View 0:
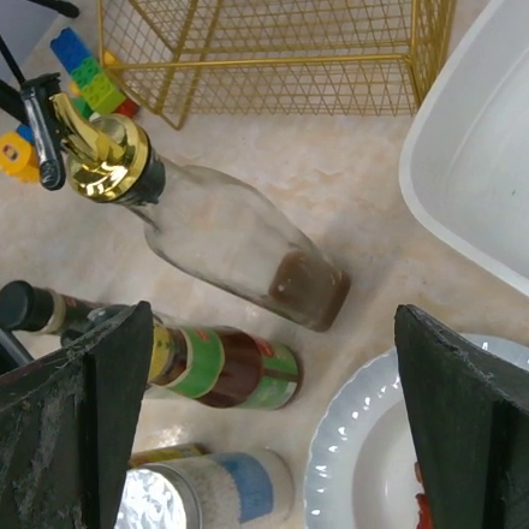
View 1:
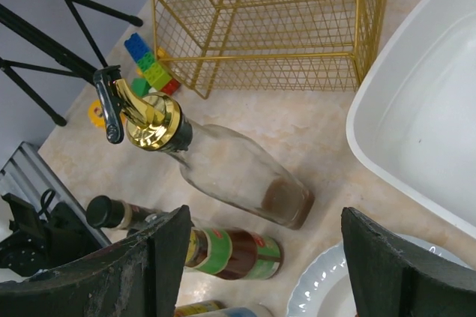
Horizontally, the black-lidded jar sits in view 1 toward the left.
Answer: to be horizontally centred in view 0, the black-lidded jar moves right.
